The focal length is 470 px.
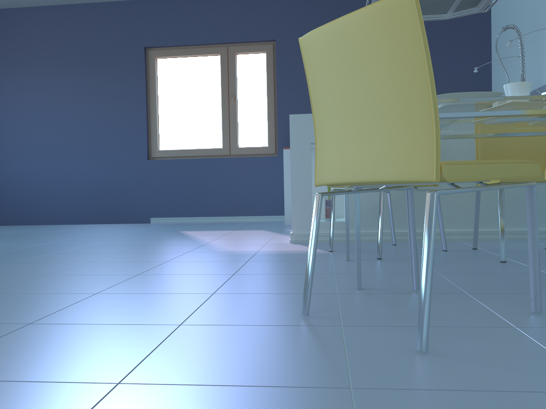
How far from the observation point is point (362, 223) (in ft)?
9.54

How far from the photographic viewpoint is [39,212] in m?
5.45

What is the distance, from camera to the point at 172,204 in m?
5.29

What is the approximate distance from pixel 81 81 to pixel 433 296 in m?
5.05

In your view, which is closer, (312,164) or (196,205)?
(312,164)

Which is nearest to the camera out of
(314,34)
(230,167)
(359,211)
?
(314,34)

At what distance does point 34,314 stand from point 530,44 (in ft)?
14.0

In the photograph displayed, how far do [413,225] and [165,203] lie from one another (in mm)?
4192

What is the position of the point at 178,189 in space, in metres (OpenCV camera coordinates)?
(-1.06, -0.17, 5.28)

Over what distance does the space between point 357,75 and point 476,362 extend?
2.04 ft

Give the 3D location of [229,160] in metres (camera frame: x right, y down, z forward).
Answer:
(-0.48, -0.48, 5.21)

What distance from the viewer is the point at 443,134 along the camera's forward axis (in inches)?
112

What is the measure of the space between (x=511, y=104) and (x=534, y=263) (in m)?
0.58

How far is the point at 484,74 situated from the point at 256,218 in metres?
2.83

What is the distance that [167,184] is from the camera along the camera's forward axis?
5287 millimetres

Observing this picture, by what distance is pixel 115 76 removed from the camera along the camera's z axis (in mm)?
5315

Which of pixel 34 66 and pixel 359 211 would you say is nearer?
pixel 359 211

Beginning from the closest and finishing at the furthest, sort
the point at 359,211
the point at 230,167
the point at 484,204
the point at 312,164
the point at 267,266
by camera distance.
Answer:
the point at 359,211, the point at 267,266, the point at 484,204, the point at 312,164, the point at 230,167

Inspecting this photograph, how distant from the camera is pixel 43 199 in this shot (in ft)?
17.9

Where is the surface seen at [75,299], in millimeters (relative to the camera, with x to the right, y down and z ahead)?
(-608, 294, 1458)

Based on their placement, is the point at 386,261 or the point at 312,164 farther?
the point at 312,164

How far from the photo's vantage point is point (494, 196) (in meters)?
2.82

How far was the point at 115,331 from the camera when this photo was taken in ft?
3.63
